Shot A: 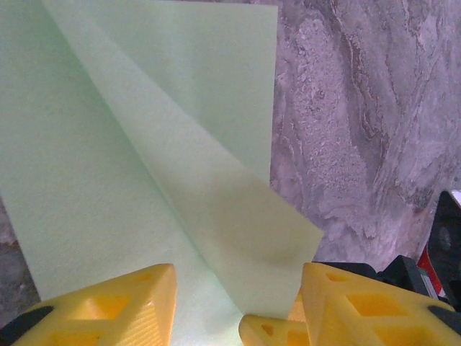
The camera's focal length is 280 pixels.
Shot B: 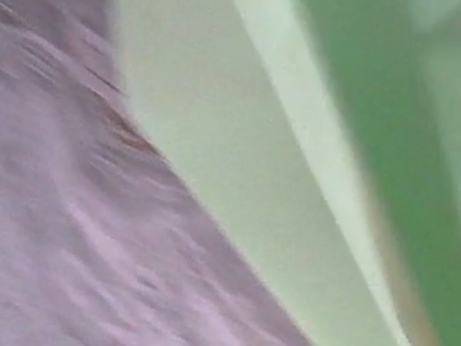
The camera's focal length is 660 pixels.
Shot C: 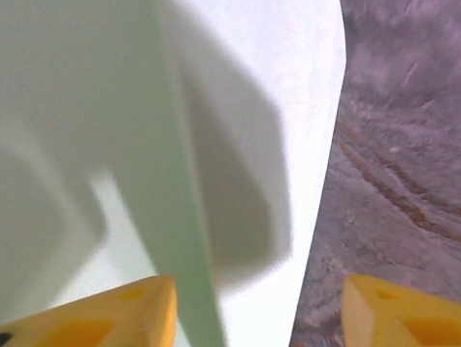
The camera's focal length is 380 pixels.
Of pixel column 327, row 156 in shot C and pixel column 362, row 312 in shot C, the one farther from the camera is pixel column 327, row 156 in shot C.
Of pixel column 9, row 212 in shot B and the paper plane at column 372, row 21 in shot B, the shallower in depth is the paper plane at column 372, row 21 in shot B.
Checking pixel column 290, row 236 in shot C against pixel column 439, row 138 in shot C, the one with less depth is pixel column 439, row 138 in shot C.
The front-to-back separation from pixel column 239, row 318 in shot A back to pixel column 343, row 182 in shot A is 5.1 cm.
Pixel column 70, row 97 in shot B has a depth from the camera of 17.8 cm.
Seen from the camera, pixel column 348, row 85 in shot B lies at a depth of 11.3 cm.
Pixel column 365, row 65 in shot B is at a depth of 11.0 cm.
